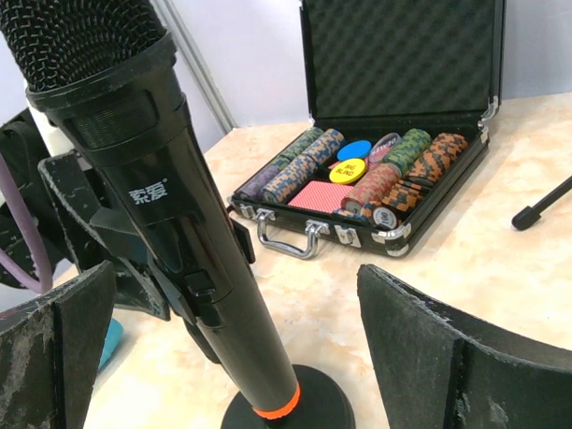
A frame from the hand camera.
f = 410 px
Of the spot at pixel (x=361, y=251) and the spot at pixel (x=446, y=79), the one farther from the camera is the spot at pixel (x=446, y=79).
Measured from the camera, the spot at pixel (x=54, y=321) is 9 cm away.
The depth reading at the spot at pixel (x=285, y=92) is 87 cm.
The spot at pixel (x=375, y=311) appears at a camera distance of 13 cm.
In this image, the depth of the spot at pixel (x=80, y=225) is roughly 24 cm.
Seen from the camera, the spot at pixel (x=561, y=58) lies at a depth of 56 cm.
